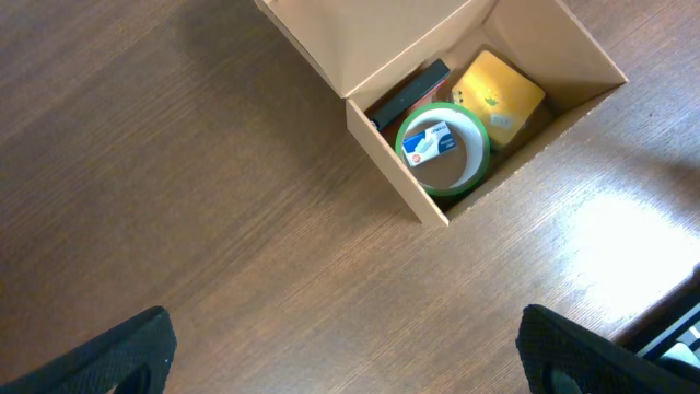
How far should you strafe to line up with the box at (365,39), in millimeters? Roughly 12 mm right for the box at (365,39).
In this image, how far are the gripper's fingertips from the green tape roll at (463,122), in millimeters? The gap is 295 mm.
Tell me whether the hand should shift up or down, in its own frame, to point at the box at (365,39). The gripper should go up.
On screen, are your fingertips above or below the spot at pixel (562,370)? The fingertips appear above the spot at pixel (562,370) in the image.
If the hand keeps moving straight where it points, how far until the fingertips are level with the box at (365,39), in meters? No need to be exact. That'd be 0.25 m.
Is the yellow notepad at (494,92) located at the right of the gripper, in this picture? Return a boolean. true
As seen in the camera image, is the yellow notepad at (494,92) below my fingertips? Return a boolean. False.
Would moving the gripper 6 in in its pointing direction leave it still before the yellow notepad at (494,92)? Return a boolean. true
